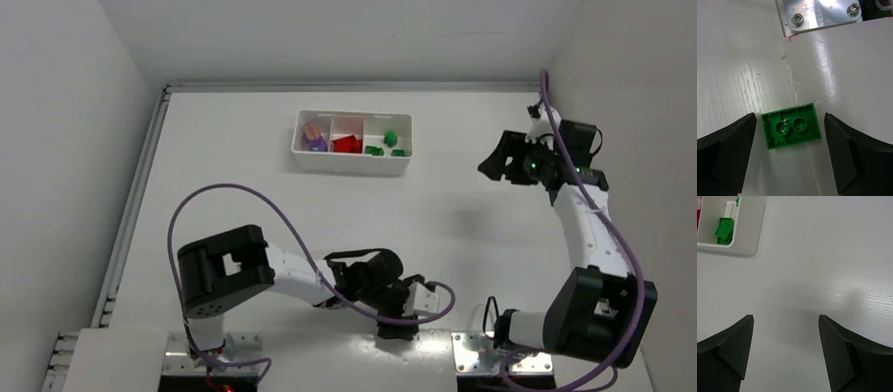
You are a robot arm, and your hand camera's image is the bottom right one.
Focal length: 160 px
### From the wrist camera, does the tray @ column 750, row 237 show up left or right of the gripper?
Left.

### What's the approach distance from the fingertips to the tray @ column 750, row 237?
Around 0.227 meters.

